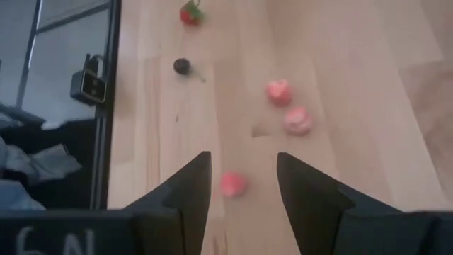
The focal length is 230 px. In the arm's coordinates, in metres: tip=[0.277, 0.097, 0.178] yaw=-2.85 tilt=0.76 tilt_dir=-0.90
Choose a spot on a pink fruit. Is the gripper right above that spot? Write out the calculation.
Pink fruit: at (298, 122)
Going straight down, the gripper lands at: (286, 190)
Gap right in the image ≈ 0.022 m
Gap up in the image ≈ 0.075 m
Image right, in the arm's axes = (cos(yaw), sin(yaw)) = (cos(-2.85), sin(-2.85)) = (-0.958, -0.287)
Image up, in the arm's axes = (-sin(yaw), cos(yaw)) = (0.287, -0.958)
Move = gap right × image right + gap up × image up = 0.022 × (-0.958, -0.287) + 0.075 × (0.287, -0.958) = (0.000, -0.078) m
Goal = tip + move = (0.277, 0.097) + (0.000, -0.078) = (0.277, 0.019) m
Length of the move = √(0.000² + (-0.078)²) = 0.078 m
Lined up (within 0.02 m)? 0.078 ≥ 0.02, so no
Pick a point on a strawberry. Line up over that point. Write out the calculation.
Strawberry: at (191, 14)
Going straight down, the gripper lands at: (286, 190)
Gap right in the image ≈ -0.123 m
Gap up in the image ≈ 0.272 m
Image right, in the arm's axes = (cos(yaw), sin(yaw)) = (cos(-2.85), sin(-2.85)) = (-0.958, -0.287)
Image up, in the arm's axes = (-sin(yaw), cos(yaw)) = (0.287, -0.958)
Move = gap right × image right + gap up × image up = -0.123 × (-0.958, -0.287) + 0.272 × (0.287, -0.958) = (0.196, -0.225) m
Goal = tip + move = (0.277, 0.097) + (0.196, -0.225) = (0.473, -0.128) m
Length of the move = √(0.196² + (-0.225)²) = 0.298 m
Already lined up (within 0.02 m)? 0.298 ≥ 0.02, so no
